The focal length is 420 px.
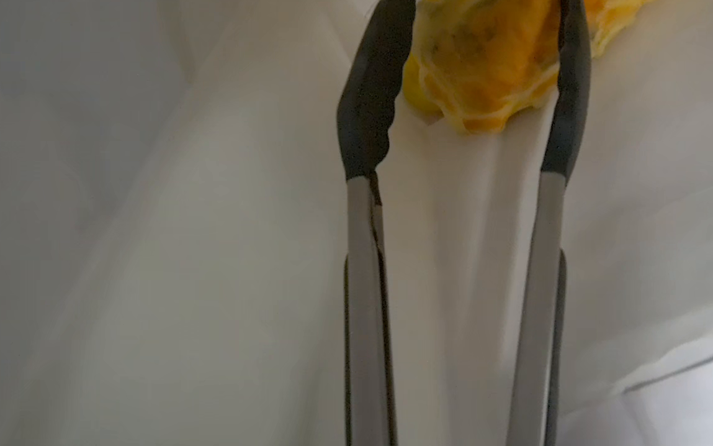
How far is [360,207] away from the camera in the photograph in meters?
0.11

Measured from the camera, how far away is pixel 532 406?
0.08m

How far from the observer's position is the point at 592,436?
0.667 ft

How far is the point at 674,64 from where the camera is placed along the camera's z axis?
17.1 cm

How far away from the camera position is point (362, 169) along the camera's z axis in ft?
0.39

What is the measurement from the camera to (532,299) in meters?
0.09

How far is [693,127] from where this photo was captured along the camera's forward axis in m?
0.17

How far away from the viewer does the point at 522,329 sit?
0.292 ft

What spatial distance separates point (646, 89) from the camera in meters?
0.18
